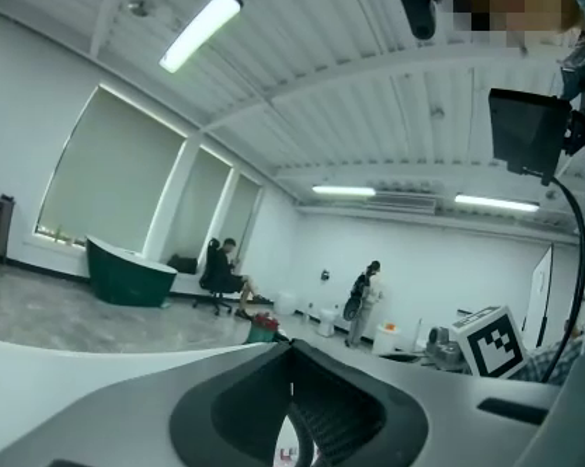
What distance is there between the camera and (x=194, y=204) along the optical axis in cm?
348.8

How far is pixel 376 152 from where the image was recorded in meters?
3.017

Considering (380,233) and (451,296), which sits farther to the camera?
(380,233)

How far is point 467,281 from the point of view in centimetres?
328.7

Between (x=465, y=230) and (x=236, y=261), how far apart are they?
4567mm

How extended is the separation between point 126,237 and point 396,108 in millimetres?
4059

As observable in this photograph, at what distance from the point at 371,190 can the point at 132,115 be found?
4011 mm

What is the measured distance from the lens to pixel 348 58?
1650 millimetres

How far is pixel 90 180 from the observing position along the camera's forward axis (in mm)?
2191

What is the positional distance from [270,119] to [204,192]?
173.2 cm

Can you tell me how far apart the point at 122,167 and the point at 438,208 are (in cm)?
563.0

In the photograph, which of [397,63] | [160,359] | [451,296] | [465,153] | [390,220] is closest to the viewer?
[160,359]

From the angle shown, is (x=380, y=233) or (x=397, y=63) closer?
(x=397, y=63)

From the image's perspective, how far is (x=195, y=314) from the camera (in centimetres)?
283.8

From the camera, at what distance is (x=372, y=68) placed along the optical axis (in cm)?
150.7

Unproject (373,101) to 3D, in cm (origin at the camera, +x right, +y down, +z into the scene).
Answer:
(93.1, -149.6, 210.0)

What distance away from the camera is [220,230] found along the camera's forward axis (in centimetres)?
390.3

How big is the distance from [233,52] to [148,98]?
5.669 ft

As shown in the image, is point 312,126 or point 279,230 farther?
point 279,230

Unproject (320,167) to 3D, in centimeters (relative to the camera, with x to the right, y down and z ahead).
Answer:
(52.5, -122.6, 381.4)

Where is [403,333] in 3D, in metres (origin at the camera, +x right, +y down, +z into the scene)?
(2.162, 1.932, 3.641)

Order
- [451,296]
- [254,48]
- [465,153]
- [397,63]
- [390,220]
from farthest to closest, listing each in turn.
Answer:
[390,220]
[451,296]
[465,153]
[254,48]
[397,63]

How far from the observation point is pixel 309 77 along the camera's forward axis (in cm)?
193.0
